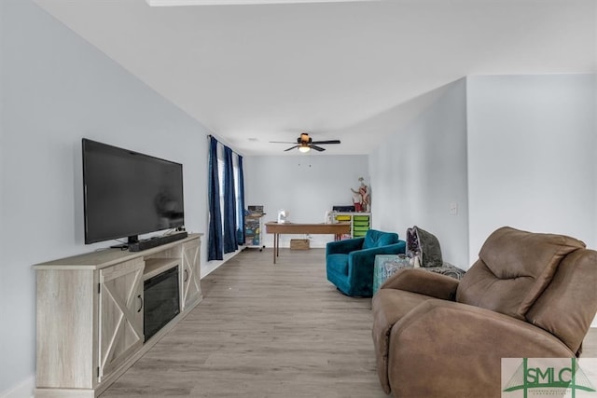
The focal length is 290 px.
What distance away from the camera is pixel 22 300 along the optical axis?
1642 millimetres

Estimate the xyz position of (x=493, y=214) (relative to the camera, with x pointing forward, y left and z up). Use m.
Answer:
(2.65, -1.80, -0.15)

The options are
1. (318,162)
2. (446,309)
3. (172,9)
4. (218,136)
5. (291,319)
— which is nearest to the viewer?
(446,309)

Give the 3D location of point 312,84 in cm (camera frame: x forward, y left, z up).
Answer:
(285, -13, 114)

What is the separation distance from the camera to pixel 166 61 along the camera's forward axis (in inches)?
94.3

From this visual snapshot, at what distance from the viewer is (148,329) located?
7.54 ft

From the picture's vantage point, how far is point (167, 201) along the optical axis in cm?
286

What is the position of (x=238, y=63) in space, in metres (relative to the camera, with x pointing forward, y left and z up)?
(2.42, 0.51, 1.14)

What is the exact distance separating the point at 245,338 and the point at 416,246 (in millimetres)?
1836

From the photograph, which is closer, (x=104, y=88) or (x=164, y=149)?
(x=104, y=88)

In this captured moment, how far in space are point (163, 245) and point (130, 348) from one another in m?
0.79

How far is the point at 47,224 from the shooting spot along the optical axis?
1801 mm

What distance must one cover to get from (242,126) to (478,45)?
10.3ft

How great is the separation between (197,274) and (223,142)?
295 centimetres

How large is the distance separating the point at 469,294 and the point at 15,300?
2702 millimetres

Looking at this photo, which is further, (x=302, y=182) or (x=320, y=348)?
(x=302, y=182)

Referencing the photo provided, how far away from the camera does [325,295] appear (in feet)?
11.5

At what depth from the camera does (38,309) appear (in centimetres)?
171

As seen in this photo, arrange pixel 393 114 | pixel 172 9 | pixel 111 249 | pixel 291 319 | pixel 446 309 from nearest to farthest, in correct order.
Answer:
1. pixel 446 309
2. pixel 172 9
3. pixel 111 249
4. pixel 291 319
5. pixel 393 114

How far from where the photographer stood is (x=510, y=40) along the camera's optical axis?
2.10 metres

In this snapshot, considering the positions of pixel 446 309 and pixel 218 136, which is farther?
pixel 218 136

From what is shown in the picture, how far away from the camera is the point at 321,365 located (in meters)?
2.03

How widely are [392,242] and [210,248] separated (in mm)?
2723
